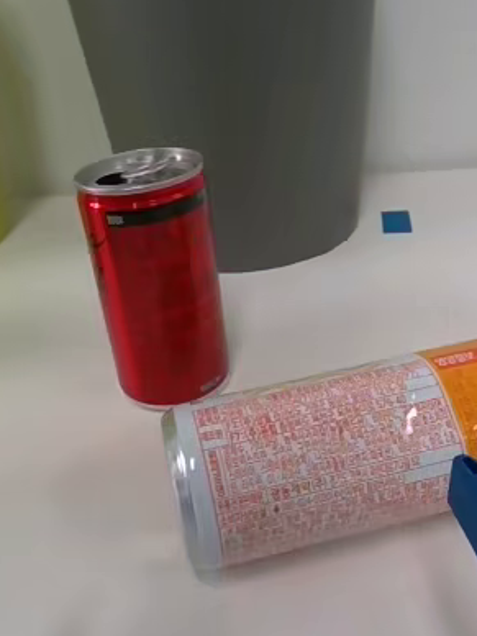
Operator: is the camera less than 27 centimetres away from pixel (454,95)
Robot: no
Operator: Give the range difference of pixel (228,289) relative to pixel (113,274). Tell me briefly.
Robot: 12.7 centimetres more distance.
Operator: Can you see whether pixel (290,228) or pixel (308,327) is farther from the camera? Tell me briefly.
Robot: The more distant is pixel (290,228).
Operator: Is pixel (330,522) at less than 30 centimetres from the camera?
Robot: yes
